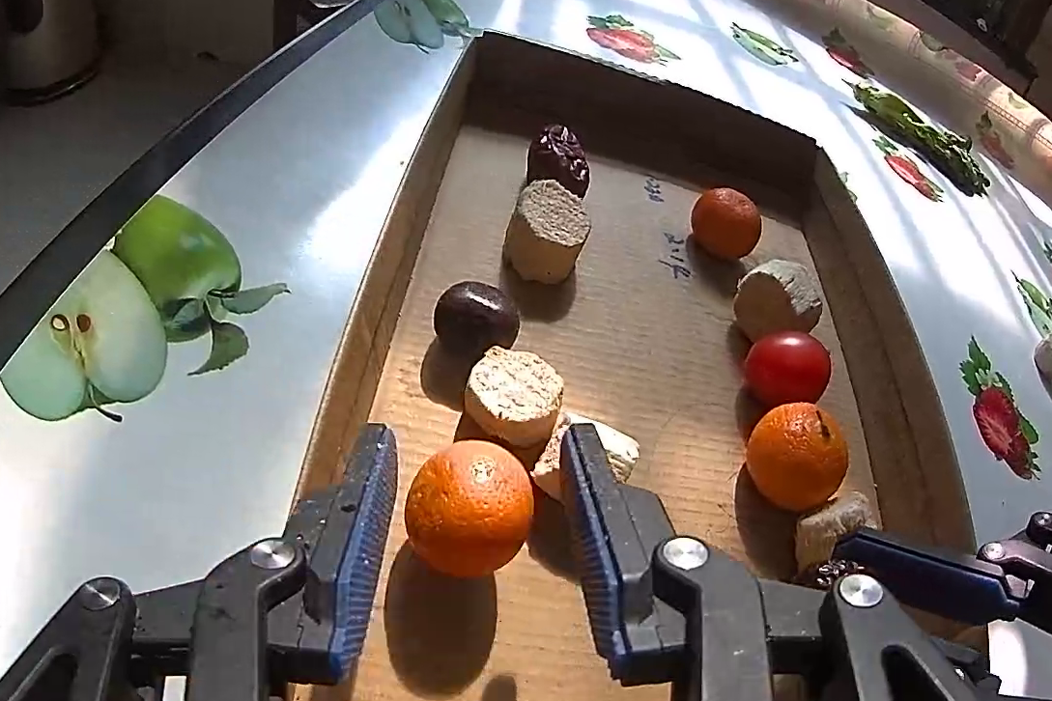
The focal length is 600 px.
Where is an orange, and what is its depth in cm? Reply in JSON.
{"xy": [469, 499], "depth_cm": 11.6}
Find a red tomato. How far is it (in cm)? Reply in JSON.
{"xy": [784, 364], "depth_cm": 17.7}
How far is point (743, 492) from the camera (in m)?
0.167
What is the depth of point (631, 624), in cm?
6.9
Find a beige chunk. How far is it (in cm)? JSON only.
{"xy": [549, 229], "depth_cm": 20.1}
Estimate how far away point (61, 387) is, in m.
0.135
